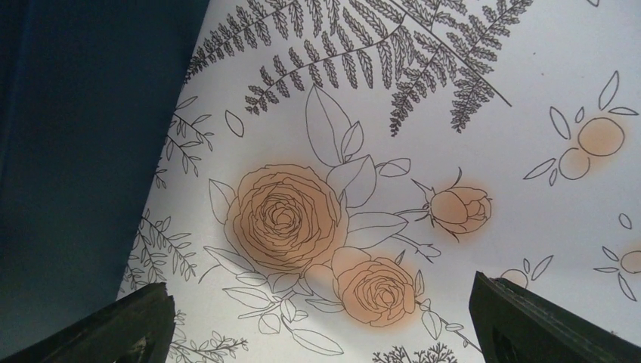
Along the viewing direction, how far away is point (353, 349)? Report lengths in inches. about 4.7 in
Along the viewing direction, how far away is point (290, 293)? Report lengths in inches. about 4.6 in
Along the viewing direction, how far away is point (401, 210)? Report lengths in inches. about 4.2 in
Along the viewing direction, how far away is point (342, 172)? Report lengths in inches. about 4.1 in
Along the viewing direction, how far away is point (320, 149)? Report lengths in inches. about 4.1 in
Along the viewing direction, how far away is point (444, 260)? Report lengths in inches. about 4.3 in
